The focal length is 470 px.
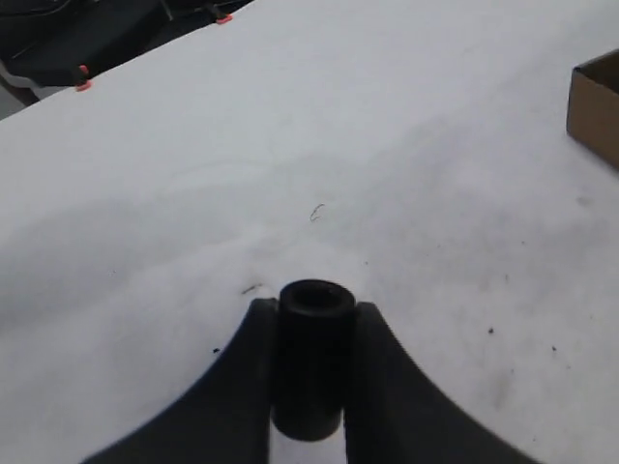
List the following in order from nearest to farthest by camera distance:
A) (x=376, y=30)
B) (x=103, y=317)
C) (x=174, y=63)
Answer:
(x=103, y=317) → (x=376, y=30) → (x=174, y=63)

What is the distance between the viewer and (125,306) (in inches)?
12.38

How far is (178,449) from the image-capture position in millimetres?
63

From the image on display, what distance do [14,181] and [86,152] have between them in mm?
72

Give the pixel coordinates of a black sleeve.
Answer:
(311, 372)

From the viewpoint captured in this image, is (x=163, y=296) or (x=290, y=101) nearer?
(x=163, y=296)

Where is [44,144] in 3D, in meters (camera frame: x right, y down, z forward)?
(-0.284, -0.071, 0.508)

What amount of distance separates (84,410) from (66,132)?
0.347 metres

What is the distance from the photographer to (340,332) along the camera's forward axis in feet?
0.341

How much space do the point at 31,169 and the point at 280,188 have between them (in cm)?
27.9

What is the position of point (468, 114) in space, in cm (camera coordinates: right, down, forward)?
(12.1, -7.5, 36.9)

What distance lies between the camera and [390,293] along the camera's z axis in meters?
0.271

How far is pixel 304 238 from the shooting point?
319 mm

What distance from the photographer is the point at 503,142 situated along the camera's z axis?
13.26 inches

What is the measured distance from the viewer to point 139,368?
0.277 metres

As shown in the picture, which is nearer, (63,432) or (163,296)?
(63,432)

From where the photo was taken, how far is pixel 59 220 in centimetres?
40.2

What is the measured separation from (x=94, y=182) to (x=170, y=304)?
0.186 m
